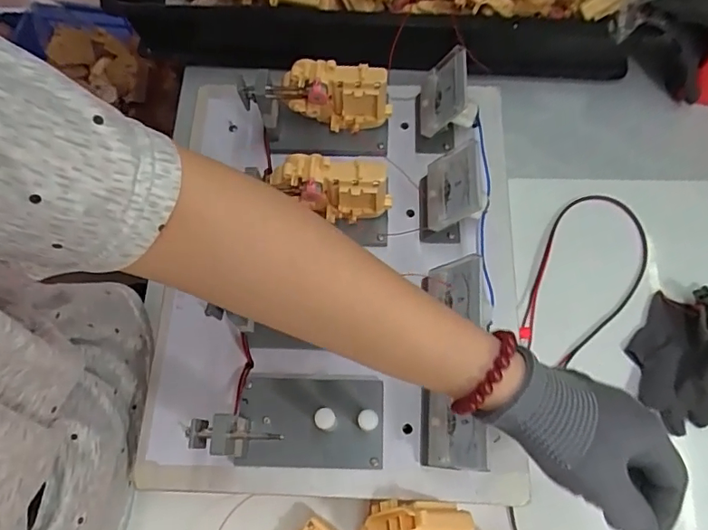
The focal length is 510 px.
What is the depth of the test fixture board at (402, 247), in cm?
45.3
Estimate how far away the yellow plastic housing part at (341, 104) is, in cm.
48.2
